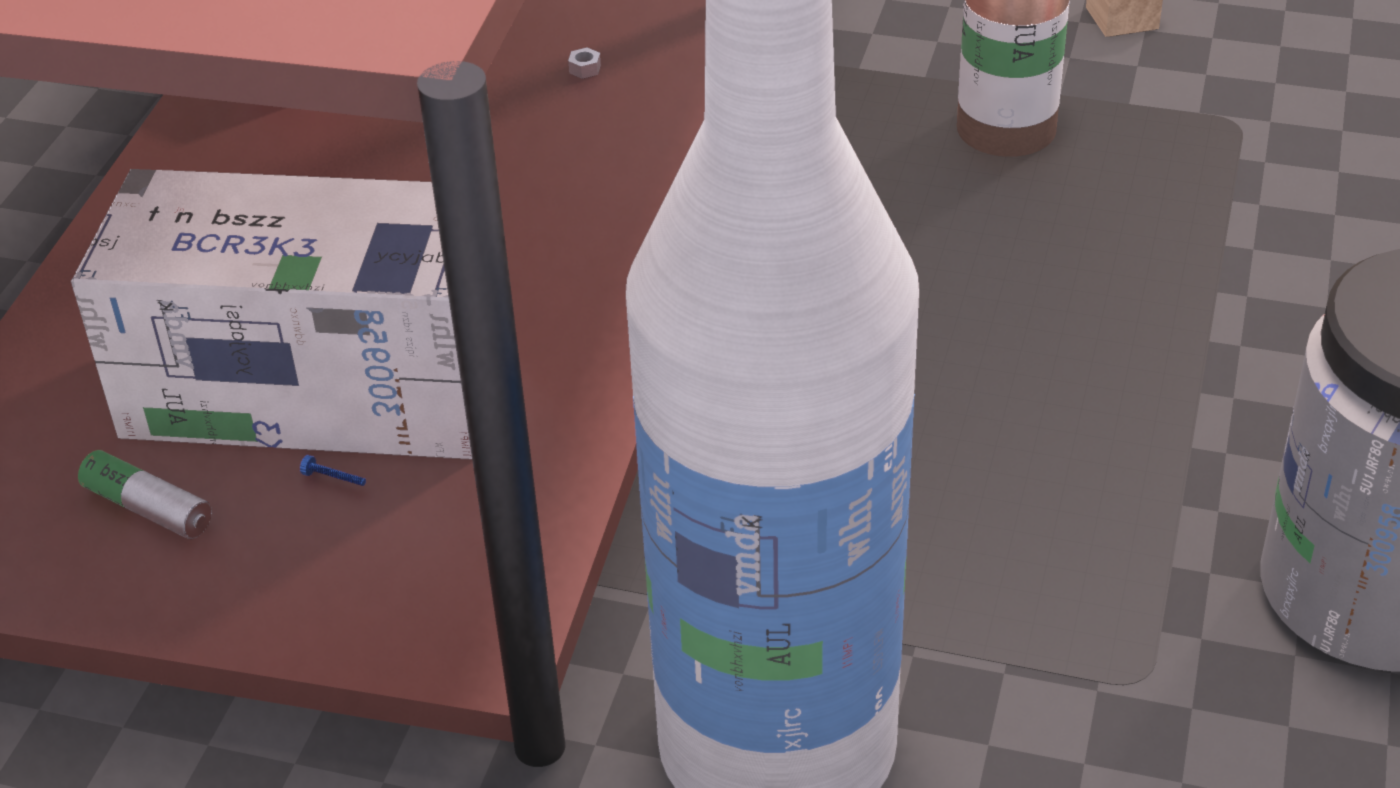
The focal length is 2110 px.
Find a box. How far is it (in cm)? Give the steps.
Position in the image: (274, 314)
Endpoints: (268, 446), (280, 176)
Span in the image = sqrt((280 - 268)^2 + (446 - 176)^2) = 270 px
True span: about 9.6 cm
Depth = focal length * true span / span in the image = 2110 * 9.6 / 270 = 75.0 cm
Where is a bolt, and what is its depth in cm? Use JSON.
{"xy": [312, 467], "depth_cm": 74.5}
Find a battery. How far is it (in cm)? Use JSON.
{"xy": [145, 494], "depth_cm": 72.5}
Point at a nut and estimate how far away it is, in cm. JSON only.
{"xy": [584, 63], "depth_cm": 92.5}
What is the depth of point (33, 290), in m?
0.831
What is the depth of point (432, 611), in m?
0.699
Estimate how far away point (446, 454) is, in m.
0.751
